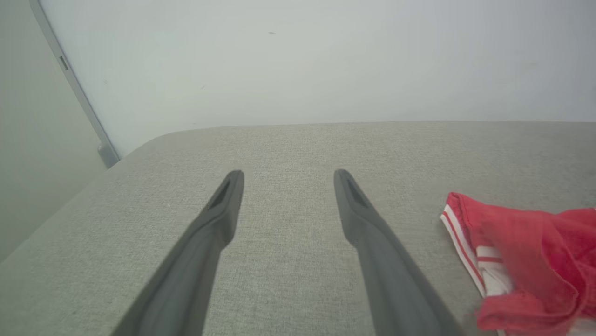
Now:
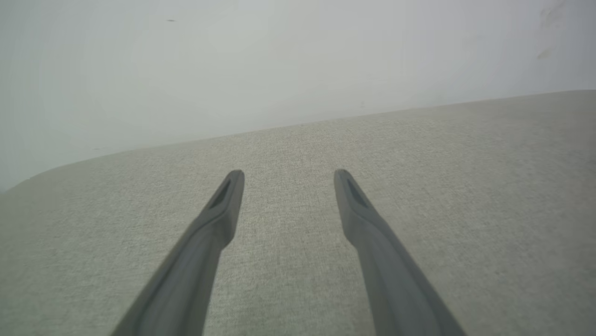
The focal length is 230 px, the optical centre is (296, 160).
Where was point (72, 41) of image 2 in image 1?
[198, 40]
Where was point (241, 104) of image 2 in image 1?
[312, 100]
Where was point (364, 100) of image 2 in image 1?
[416, 108]
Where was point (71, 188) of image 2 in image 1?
[205, 143]
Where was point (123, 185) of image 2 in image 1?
[242, 144]
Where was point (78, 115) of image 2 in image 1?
[190, 95]
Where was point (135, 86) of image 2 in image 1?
[236, 78]
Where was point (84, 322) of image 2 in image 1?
[245, 206]
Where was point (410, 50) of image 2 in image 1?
[465, 69]
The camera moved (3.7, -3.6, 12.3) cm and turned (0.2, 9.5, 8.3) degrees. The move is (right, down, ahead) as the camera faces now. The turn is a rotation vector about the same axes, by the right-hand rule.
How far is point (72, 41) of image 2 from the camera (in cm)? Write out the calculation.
Match in image 1: (198, 40)
Lens distortion: too large to triangulate
Estimated depth ≈ 40.7 cm
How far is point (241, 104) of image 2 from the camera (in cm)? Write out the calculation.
Match in image 1: (312, 100)
Lens distortion: small
Without the rotation = (312, 100) rotated by (-0.2, -9.5, -8.3) degrees = (265, 102)
Parallax in x = 265 - 241 = 24 px
Pixels from centre = 265 - 296 = -31 px
Depth = (focal length · move right - pixels from centre · move ahead) / parallax = (230 · 3.7 - (-31) · 12.3) / 24 = (851 - (-381.3)) / 24 = 1232.3 / 24 = 51.3 cm
